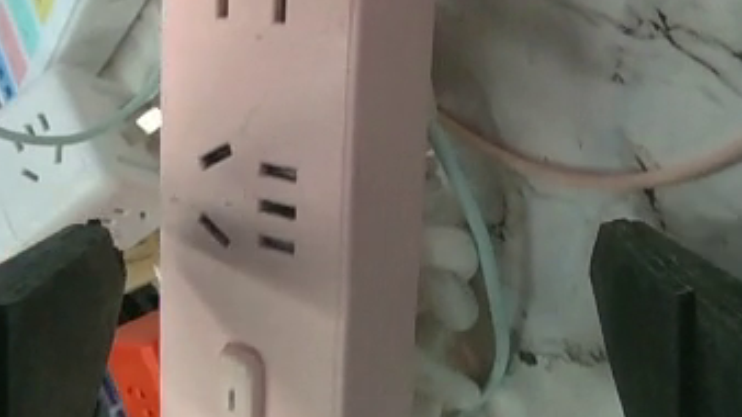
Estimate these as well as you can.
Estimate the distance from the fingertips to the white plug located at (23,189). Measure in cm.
19.8
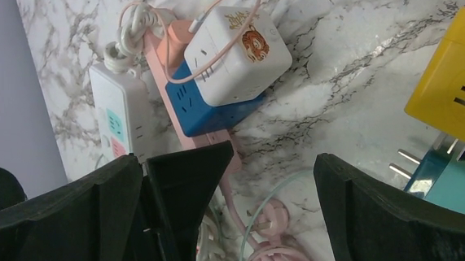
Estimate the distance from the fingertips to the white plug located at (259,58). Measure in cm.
10.1
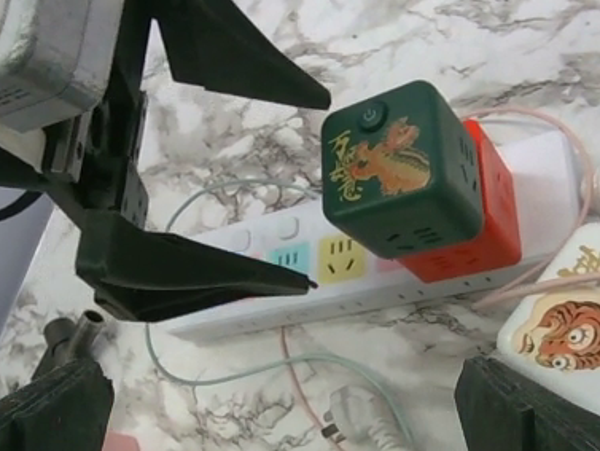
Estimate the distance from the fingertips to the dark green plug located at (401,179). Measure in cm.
13.2
